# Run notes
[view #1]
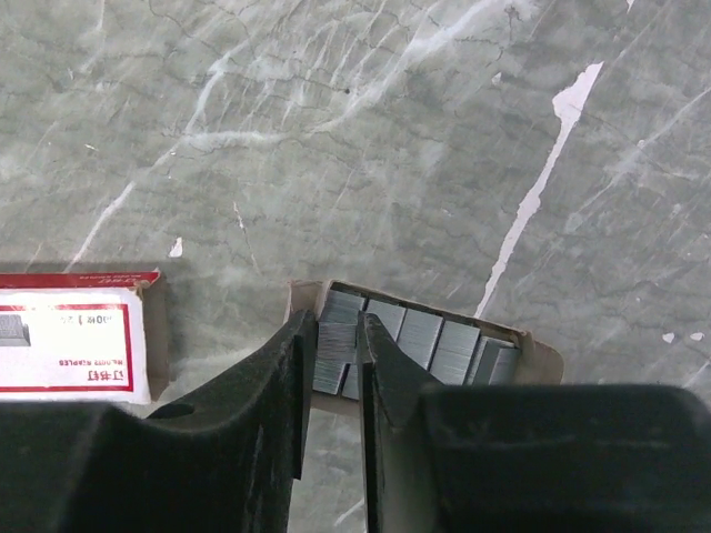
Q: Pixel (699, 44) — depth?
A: Maybe 15.4 centimeters.
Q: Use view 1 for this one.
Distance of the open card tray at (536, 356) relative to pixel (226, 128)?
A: Around 12.5 centimeters.
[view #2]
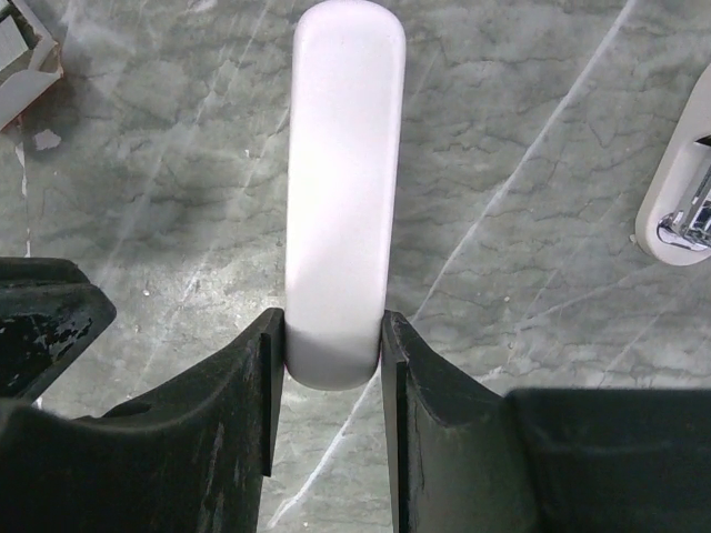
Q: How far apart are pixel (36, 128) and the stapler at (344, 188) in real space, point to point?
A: Close to 11.2 centimeters.
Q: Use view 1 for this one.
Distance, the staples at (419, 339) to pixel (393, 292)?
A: The distance is about 1.8 centimeters.
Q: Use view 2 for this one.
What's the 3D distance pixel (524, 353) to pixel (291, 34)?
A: Roughly 13.7 centimeters.
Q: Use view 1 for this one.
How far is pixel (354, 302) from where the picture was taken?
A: Maybe 15.6 centimeters.
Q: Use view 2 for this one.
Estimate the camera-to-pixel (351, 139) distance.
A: That's 12.1 centimeters.
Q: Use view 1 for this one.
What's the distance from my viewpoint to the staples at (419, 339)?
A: The staples at (419, 339) sits about 15.9 centimeters away.
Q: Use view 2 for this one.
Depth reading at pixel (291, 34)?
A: I'd estimate 14.8 centimeters.
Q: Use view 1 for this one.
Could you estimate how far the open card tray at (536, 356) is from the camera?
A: About 16.2 centimeters from the camera.
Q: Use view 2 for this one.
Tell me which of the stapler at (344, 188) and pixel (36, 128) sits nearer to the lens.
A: The stapler at (344, 188), it seems.
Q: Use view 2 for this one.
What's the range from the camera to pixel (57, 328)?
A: 11.0 centimeters.
